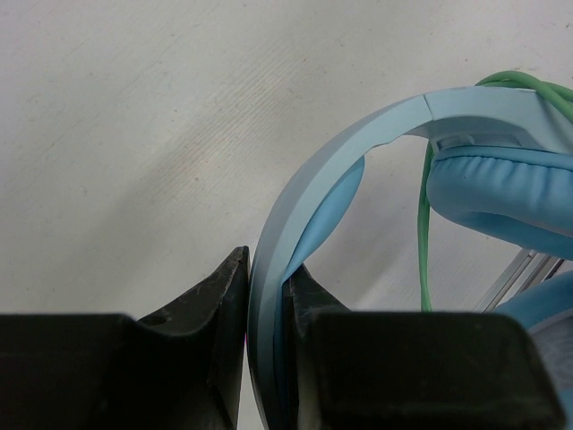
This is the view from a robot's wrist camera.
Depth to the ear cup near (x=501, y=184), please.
129 millimetres
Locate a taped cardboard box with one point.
I can't answer that: there isn't a taped cardboard box in the photo.
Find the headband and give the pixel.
(x=340, y=171)
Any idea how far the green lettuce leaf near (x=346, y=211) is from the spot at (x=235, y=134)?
I can't tell, because I don't see any green lettuce leaf.
